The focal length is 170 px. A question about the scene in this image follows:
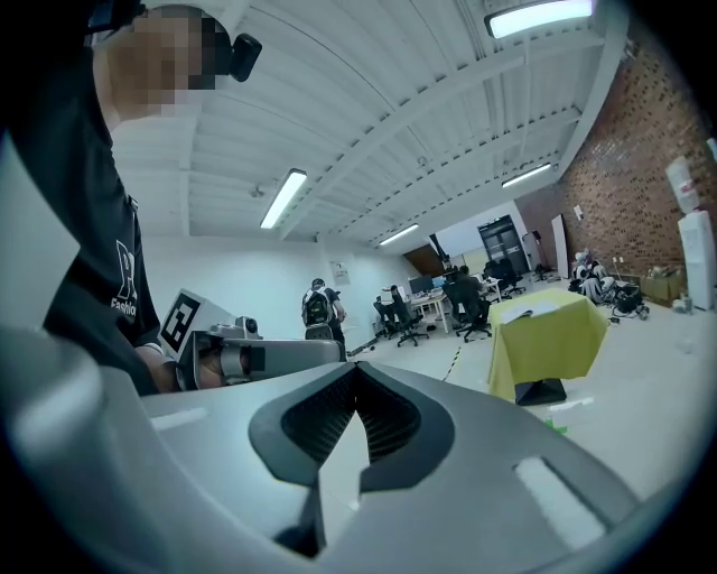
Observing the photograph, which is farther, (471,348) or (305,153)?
(471,348)

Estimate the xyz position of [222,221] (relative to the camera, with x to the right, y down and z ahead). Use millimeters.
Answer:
(-2335, -1001, 2355)

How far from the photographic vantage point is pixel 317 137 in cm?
155.1

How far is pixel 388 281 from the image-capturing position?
17.762ft

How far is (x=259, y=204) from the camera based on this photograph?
234.4 centimetres

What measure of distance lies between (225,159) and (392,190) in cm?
270.4

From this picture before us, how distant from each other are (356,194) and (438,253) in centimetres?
371.3

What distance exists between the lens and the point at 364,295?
4402 millimetres

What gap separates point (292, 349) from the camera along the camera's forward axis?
0.130 meters

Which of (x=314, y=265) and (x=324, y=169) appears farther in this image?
(x=314, y=265)

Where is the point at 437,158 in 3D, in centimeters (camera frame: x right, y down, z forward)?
(128.3, -198.2, 227.7)

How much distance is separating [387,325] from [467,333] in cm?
205.6

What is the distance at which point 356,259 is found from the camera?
461.0cm

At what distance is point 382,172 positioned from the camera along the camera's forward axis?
2436mm

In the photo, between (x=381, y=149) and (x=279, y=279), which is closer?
(x=381, y=149)

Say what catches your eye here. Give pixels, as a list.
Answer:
- table (548, 343)
- book (541, 312)

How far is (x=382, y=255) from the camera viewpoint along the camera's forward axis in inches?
222.01

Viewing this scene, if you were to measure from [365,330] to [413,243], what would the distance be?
3237mm
